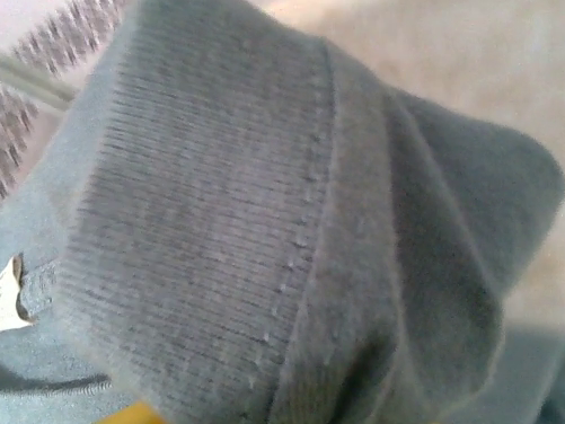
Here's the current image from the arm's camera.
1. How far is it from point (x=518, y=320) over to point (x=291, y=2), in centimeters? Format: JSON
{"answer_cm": 33.1}
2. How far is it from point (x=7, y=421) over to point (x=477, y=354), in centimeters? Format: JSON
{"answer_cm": 12.0}
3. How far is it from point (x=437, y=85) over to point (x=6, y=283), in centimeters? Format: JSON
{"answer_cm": 27.5}
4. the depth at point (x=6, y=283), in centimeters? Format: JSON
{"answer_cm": 10.4}
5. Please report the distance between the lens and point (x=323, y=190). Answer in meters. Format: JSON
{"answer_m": 0.055}
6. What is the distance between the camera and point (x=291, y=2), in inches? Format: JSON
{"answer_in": 16.4}
